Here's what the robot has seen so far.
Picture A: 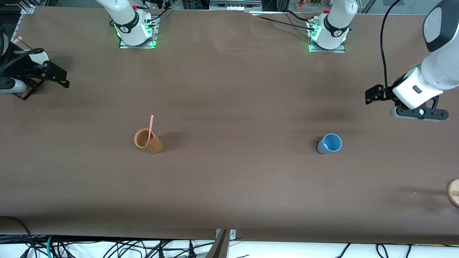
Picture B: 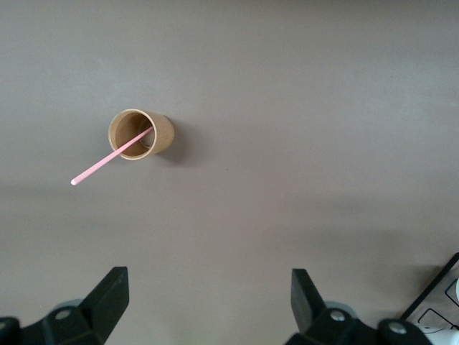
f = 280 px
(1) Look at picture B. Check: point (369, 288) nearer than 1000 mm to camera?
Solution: yes
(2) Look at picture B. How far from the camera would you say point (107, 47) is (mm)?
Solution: 546 mm
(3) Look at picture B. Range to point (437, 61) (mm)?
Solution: 538 mm
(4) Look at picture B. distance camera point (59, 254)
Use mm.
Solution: 620 mm
